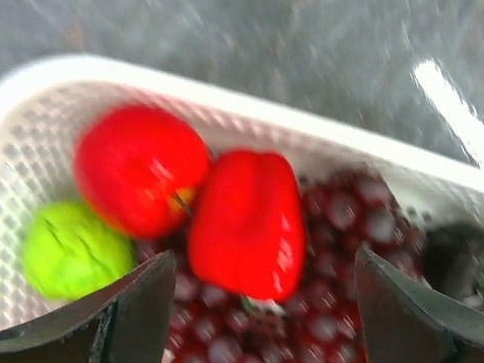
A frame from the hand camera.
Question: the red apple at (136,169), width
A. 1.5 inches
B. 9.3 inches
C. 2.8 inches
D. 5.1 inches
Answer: C

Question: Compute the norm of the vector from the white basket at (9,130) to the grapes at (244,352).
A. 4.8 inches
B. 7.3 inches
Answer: B

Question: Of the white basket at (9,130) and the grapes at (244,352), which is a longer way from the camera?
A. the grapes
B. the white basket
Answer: A

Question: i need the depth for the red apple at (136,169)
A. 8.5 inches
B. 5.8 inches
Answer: A

